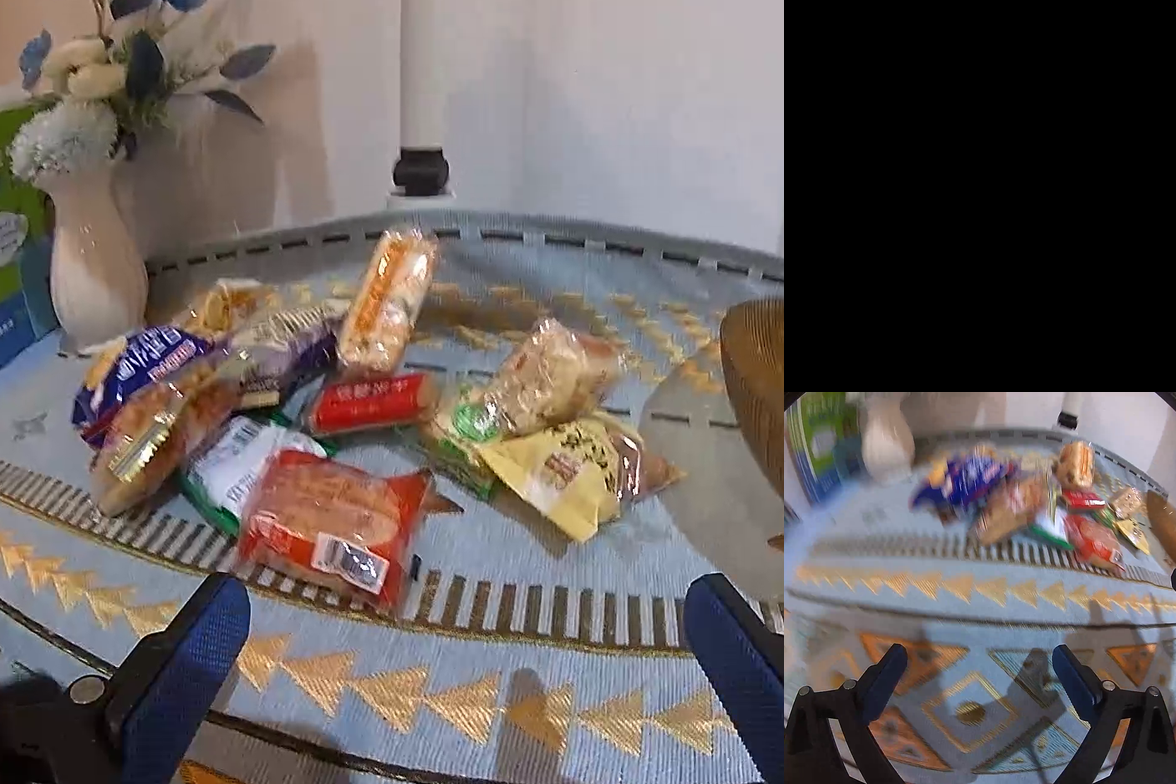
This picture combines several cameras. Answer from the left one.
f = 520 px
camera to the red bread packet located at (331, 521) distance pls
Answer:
195 millimeters
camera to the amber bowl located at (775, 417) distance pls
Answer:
164 millimeters
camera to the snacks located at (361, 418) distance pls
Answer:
249 millimeters
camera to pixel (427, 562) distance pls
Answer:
207 millimeters
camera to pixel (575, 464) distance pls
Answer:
216 millimeters
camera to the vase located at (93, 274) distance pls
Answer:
370 millimeters
